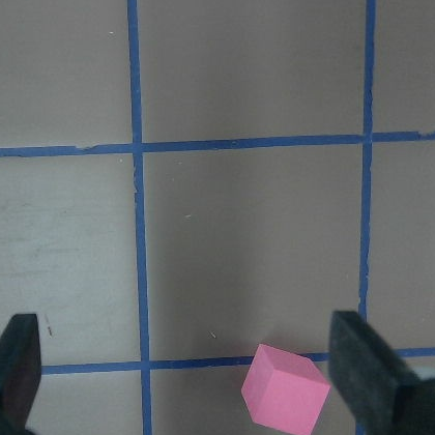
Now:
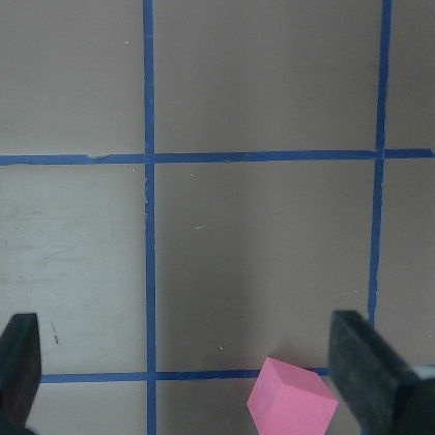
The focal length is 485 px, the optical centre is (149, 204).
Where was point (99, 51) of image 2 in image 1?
[85, 42]
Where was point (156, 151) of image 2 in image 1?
[144, 141]
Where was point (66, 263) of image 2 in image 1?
[57, 254]
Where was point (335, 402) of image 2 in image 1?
[327, 386]
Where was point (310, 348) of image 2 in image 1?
[302, 334]
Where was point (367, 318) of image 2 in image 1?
[359, 304]
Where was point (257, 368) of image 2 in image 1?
[250, 354]
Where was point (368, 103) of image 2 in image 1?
[354, 87]
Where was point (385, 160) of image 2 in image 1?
[373, 143]
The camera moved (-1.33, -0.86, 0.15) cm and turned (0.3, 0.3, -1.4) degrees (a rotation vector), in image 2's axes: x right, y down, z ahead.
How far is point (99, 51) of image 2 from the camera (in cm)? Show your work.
In image 1: (85, 42)
Lens distortion: small
With the camera's turn undone = (85, 42) rotated by (-0.3, -0.3, 1.4) degrees = (86, 43)
Parallax in x = 86 - 99 = -13 px
Pixels from centre = 86 - 149 = -63 px
Depth = (focal length × move right - pixels from centre × move ahead) / parallax = (485 × (-1.33) - (-63) × 0.15) / (-13) = (-645.05 - (-9.45)) / (-13) = -635.6 / (-13) = 48.9 cm
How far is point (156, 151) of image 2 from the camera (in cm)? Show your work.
In image 1: (144, 141)
Lens distortion: small
With the camera's turn undone = (144, 141) rotated by (-0.3, -0.3, 1.4) degrees = (143, 143)
Parallax in x = 143 - 156 = -13 px
Pixels from centre = 143 - 149 = -6 px
Depth = (focal length × move right - pixels from centre × move ahead) / parallax = (485 × (-1.33) - (-6) × 0.15) / (-13) = (-645.05 - (-0.9)) / (-13) = -644.15 / (-13) = 49.5 cm
